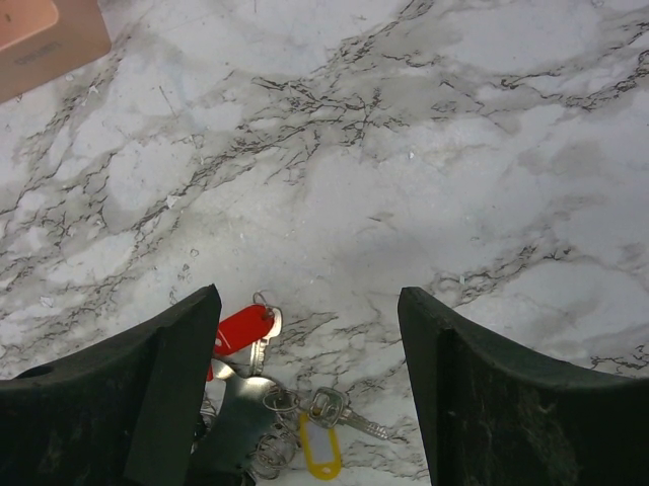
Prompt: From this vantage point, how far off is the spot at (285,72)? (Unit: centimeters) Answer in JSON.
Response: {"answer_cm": 24.2}

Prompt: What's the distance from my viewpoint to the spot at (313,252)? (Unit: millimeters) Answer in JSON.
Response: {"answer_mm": 249}

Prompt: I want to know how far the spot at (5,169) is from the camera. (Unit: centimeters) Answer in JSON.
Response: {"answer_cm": 27.8}

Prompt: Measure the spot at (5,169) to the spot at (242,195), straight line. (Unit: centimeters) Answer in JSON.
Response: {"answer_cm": 17.7}

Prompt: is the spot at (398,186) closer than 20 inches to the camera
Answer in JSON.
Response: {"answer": true}

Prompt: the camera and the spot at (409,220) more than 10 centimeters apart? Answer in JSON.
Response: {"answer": true}

